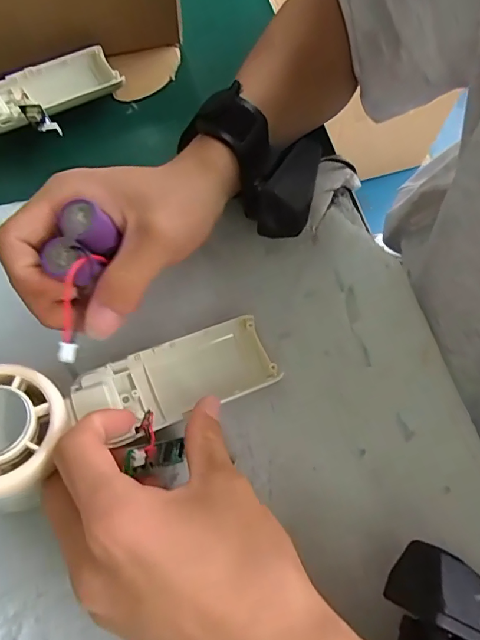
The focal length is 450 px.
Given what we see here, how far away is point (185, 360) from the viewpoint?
253 millimetres

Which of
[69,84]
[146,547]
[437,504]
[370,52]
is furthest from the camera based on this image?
[69,84]

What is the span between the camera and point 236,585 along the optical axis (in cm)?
15.0

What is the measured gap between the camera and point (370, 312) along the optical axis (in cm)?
27.9

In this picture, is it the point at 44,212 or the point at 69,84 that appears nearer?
the point at 44,212

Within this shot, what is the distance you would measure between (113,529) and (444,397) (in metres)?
0.19

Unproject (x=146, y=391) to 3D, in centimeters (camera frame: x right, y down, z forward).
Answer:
(-4.9, 3.8, 23.9)

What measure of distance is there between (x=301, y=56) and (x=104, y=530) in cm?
30.4

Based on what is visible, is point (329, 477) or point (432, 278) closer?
point (329, 477)

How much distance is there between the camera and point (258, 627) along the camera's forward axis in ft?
0.48

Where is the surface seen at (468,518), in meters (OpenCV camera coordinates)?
(0.118, 0.102, 0.233)

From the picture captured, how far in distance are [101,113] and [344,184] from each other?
7.56 inches

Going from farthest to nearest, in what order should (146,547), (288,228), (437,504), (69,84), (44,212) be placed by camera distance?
(69,84)
(288,228)
(437,504)
(44,212)
(146,547)

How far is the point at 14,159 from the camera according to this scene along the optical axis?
1.096 ft

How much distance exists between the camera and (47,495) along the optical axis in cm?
18.9

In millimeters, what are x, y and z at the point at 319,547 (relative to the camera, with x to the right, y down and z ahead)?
(40, 112, 222)

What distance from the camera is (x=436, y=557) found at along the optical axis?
18.9cm

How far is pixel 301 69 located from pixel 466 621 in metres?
0.32

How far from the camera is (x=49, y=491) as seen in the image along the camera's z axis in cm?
18.9

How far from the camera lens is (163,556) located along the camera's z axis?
151mm

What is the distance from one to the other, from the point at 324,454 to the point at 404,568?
2.52 inches

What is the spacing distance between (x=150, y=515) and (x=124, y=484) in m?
0.02
